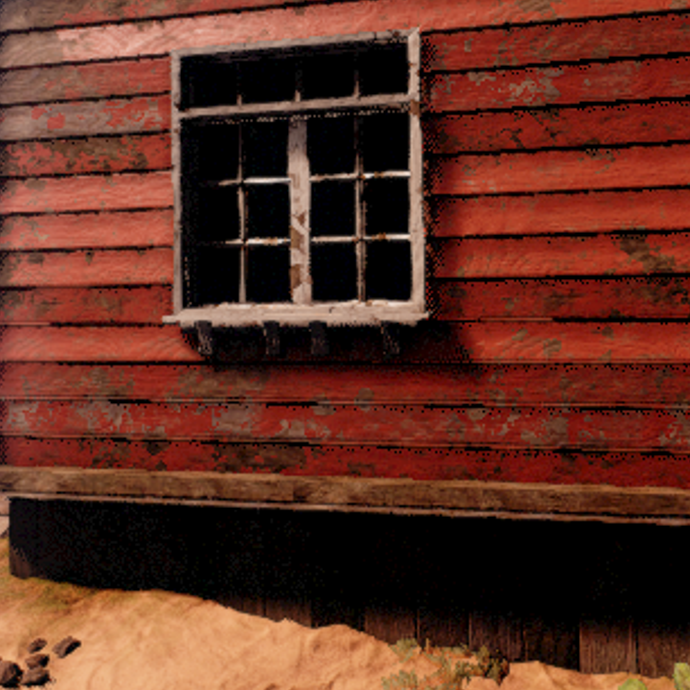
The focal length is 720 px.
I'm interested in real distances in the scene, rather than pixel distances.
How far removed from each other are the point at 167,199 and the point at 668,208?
269cm

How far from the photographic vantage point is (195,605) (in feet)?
14.6

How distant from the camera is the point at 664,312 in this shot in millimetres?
3292

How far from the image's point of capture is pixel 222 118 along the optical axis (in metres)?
4.00

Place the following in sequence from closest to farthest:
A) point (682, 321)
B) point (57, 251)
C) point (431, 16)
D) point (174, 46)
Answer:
point (682, 321) < point (431, 16) < point (174, 46) < point (57, 251)

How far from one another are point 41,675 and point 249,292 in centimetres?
205

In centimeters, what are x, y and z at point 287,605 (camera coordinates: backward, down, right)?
(-432, 139, -27)

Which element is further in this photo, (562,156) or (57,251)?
(57,251)

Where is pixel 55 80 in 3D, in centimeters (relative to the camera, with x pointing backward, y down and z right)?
(-434, -156, -164)

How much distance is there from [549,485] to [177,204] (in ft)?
8.13

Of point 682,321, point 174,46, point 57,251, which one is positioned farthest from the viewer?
point 57,251

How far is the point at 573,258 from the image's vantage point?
342 centimetres

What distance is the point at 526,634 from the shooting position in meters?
3.86

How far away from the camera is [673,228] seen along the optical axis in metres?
3.22

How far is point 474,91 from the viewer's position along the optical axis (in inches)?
137

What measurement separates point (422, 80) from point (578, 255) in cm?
122

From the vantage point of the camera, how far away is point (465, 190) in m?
3.56

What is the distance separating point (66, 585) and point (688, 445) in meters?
3.59

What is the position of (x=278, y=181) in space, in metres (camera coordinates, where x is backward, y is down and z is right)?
(-3.98, -0.91, -0.34)

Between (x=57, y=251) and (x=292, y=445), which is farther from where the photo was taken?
(x=57, y=251)

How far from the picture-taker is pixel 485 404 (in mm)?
3661

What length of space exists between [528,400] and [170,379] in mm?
1992

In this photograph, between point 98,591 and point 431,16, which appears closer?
point 431,16
